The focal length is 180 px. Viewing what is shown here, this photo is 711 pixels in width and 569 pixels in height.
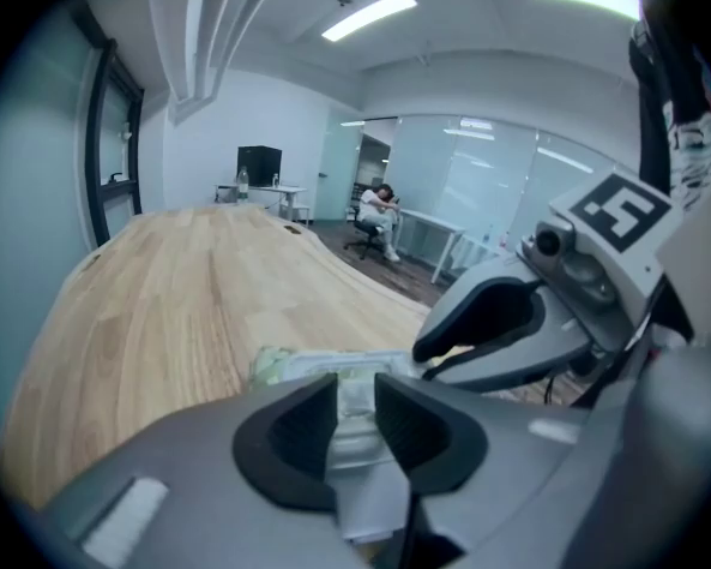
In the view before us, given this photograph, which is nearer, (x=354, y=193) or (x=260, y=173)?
(x=260, y=173)

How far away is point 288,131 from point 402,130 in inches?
79.31

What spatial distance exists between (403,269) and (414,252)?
2.187ft

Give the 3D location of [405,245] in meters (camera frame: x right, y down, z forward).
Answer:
(0.886, -0.690, 3.082)

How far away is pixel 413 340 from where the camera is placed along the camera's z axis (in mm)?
266

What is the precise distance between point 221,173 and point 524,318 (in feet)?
11.010

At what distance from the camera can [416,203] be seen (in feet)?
9.344

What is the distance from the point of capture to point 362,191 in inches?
157.76

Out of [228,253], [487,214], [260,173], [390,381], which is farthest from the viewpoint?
[487,214]

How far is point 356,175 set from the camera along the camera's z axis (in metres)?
3.881

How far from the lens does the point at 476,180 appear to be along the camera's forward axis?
2069 millimetres

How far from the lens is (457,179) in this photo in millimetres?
2266

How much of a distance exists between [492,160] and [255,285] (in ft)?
10.101

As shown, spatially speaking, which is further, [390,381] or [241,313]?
[241,313]

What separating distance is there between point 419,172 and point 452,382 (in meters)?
3.395

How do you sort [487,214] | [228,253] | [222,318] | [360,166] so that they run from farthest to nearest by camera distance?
[360,166], [487,214], [228,253], [222,318]

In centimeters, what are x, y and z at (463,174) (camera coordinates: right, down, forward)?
(157.7, -161.5, 218.0)

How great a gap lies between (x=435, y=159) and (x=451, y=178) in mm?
437

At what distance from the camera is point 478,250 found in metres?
1.608

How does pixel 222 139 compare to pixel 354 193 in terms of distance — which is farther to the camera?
pixel 354 193

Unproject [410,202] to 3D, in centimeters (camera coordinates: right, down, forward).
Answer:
(96.0, -143.9, 292.8)

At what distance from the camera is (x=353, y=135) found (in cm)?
320.8

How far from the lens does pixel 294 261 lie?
42.2 cm
